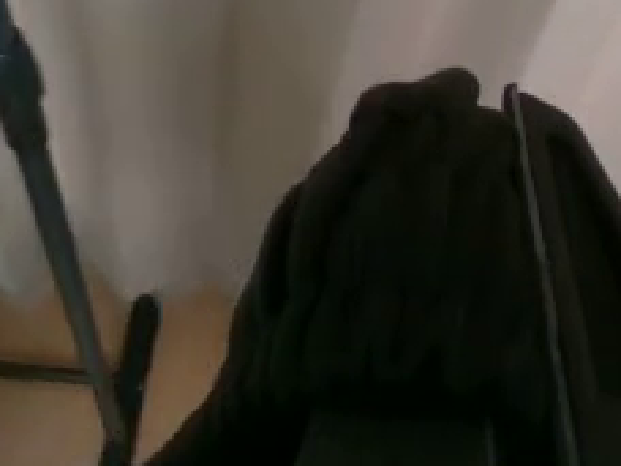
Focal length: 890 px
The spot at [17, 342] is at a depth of 47.2 in.
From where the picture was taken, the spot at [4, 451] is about 44.9 in away.
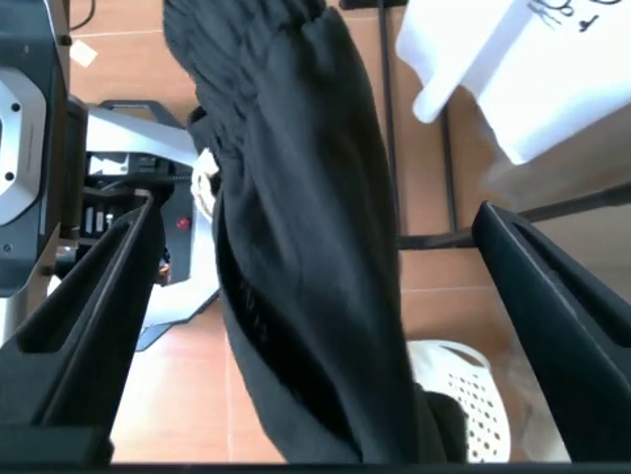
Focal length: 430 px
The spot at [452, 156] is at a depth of 47.5 in.
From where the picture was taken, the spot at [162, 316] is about 39.4 in away.
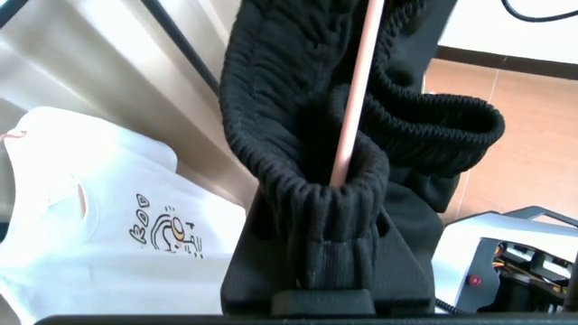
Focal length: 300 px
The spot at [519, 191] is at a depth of 46.7 in.
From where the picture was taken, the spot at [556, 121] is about 49.3 in away.
